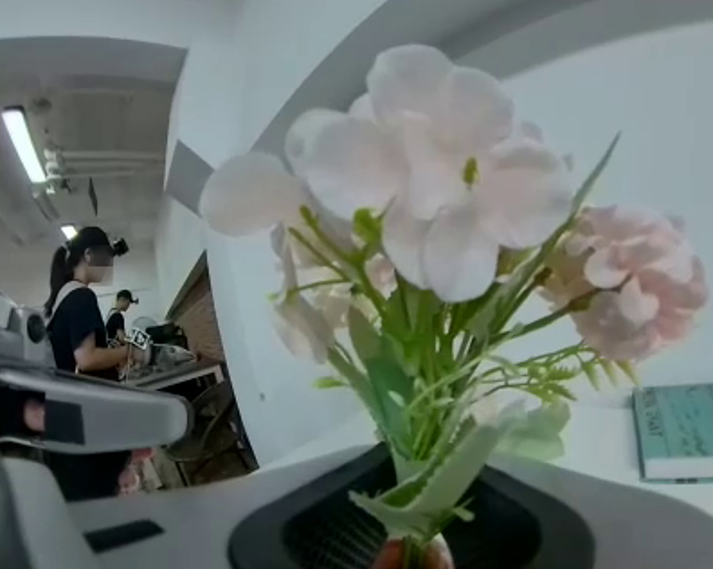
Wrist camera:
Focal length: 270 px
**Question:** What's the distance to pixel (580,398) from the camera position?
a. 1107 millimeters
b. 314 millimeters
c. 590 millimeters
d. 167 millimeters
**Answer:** b. 314 millimeters

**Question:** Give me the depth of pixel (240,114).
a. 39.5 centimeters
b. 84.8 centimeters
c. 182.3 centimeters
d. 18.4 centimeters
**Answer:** b. 84.8 centimeters

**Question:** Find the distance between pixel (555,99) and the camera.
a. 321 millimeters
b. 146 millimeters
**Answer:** a. 321 millimeters

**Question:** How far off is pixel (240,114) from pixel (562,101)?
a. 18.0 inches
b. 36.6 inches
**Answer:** b. 36.6 inches

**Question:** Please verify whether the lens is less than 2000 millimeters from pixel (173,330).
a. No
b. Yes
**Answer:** a. No

